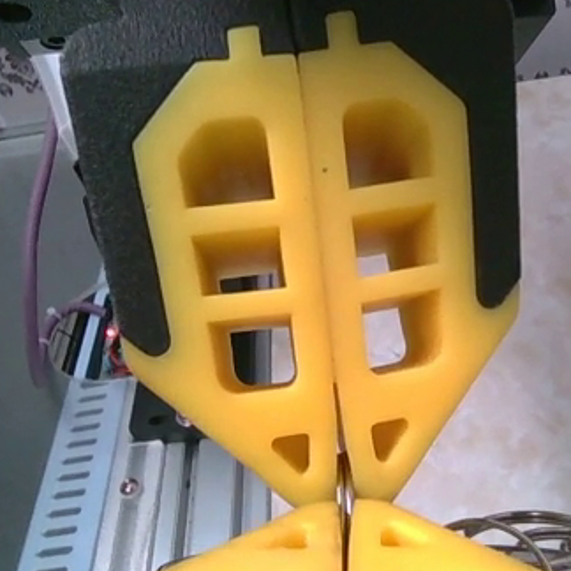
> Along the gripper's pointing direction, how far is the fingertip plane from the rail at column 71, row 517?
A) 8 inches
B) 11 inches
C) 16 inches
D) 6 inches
A
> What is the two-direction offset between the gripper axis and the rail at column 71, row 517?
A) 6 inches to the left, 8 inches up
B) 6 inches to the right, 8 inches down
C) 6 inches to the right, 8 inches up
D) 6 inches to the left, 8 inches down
D
